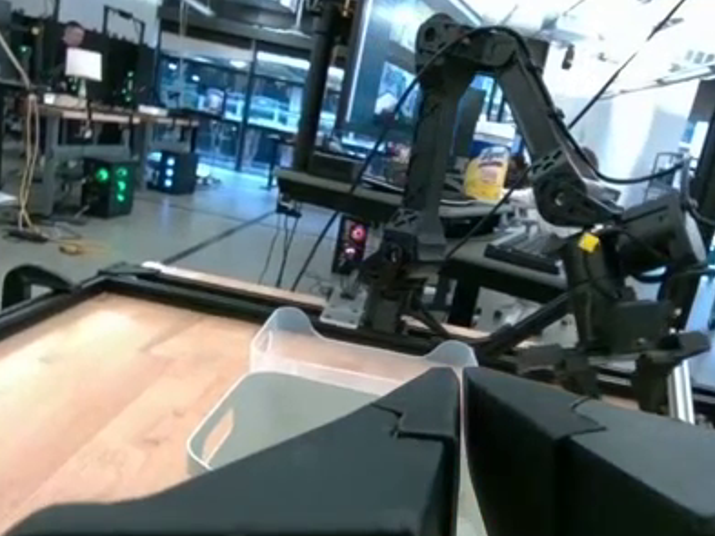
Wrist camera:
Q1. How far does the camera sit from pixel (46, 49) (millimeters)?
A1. ~3904 mm

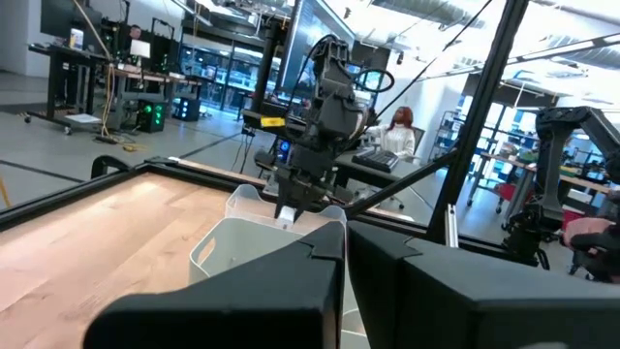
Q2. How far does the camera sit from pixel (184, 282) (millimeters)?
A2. ~405 mm

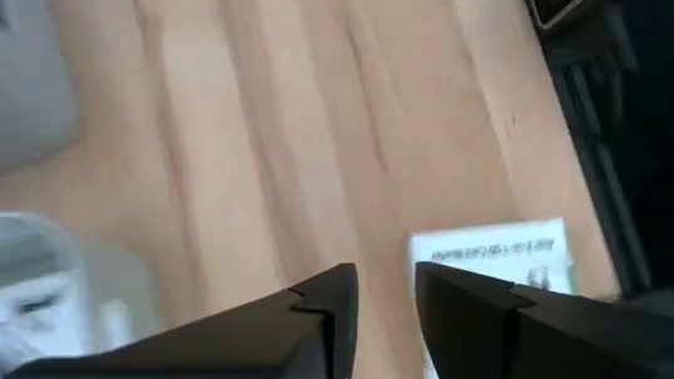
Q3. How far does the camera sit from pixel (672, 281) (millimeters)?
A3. ~235 mm

